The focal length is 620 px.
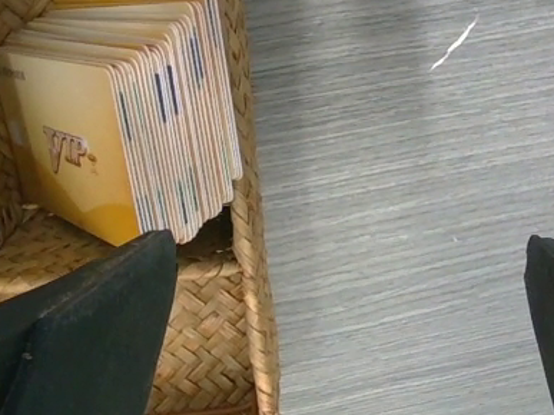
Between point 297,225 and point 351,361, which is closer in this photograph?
point 297,225

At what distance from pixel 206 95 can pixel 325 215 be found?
100mm

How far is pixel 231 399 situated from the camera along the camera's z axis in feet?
0.910

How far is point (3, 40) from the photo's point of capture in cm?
21.5

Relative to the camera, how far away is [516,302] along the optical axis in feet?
0.869

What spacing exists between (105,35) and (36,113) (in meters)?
0.042

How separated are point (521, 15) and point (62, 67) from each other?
158mm

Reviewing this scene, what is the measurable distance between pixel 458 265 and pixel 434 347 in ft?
0.135

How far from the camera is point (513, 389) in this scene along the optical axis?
11.16 inches

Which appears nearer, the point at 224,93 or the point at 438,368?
the point at 224,93

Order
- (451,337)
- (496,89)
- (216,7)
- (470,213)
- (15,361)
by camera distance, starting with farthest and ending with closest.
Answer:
(451,337), (470,213), (496,89), (216,7), (15,361)

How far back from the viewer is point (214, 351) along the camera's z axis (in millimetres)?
268

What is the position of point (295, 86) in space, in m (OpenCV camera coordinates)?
(0.007, -0.045, 0.226)

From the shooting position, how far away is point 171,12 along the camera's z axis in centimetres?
15.9

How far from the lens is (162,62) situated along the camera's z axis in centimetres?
15.6

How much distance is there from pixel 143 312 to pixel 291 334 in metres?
0.143

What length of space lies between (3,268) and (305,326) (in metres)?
0.122

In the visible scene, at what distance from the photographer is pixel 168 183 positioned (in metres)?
0.169

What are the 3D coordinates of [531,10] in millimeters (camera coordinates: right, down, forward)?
(95, -73, 215)

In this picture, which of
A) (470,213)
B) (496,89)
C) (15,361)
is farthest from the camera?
(470,213)

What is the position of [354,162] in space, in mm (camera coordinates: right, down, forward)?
(31, -18, 238)

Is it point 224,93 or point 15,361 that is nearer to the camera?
point 15,361

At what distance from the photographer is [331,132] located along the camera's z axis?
233 millimetres
